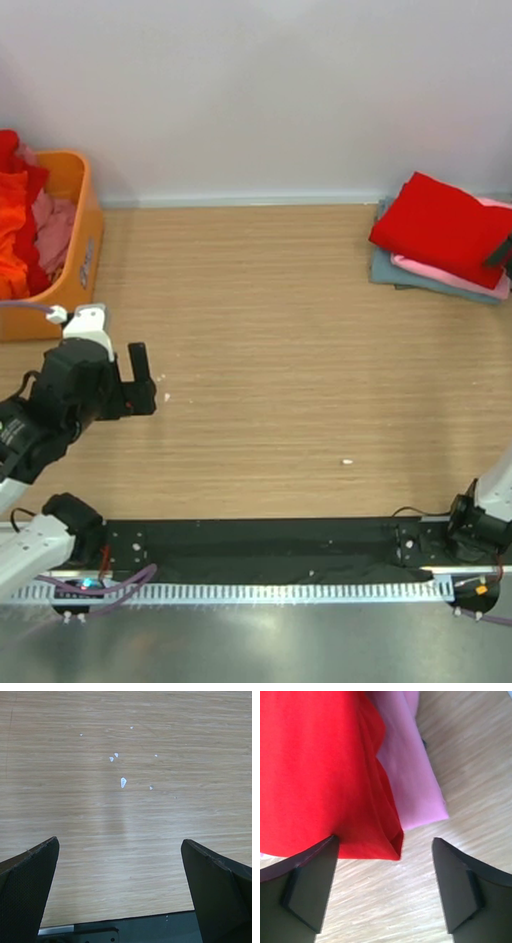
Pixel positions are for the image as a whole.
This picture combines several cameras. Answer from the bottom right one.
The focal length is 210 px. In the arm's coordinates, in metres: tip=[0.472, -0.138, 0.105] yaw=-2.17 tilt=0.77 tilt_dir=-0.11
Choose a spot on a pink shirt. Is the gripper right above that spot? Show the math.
Pink shirt: at (413, 774)
Spot straight below the gripper: (385, 840)
Error right in the image ~ 0.007 m
Error up in the image ~ 0.047 m
Image right, in the arm's axes = (cos(yaw), sin(yaw)) = (cos(-2.17), sin(-2.17)) = (-0.564, -0.826)
Image up, in the arm's axes = (-sin(yaw), cos(yaw)) = (0.826, -0.564)
Move = error right * image right + error up * image up = 0.007 * (-0.564, -0.826) + 0.047 * (0.826, -0.564) = (0.035, -0.032) m
Goal = tip + move = (0.472, -0.138) + (0.035, -0.032) = (0.507, -0.170) m
Length of the move = sqrt(0.035**2 + (-0.032)**2) = 0.047 m
Lined up (within 0.02 m)? 0.047 >= 0.02, so no
